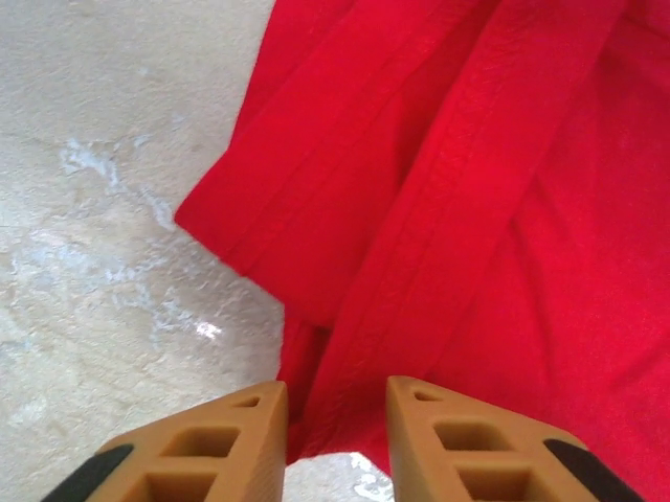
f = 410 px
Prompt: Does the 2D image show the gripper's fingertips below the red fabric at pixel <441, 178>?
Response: Yes.

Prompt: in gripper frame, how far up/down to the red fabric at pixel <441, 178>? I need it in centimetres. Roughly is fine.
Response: You'd move 4 cm up.

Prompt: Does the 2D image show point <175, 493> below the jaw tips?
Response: Yes.

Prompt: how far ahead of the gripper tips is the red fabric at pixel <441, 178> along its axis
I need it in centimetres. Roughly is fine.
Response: 3 cm from the fingertips.

